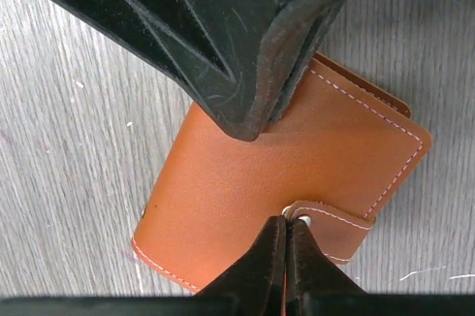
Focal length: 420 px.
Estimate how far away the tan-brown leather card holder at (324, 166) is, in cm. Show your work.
Actual size ≈ 7.8 cm
Edge pixels: (185, 119), (360, 243)
Apparent size = sqrt((360 - 185)^2 + (243 - 119)^2) = 214 px
Depth = focal length * actual size / apparent size = 420 * 7.8 / 214 = 15.3 cm
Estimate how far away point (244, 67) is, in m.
0.095
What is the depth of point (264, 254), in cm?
10.5
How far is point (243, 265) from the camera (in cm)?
9.8
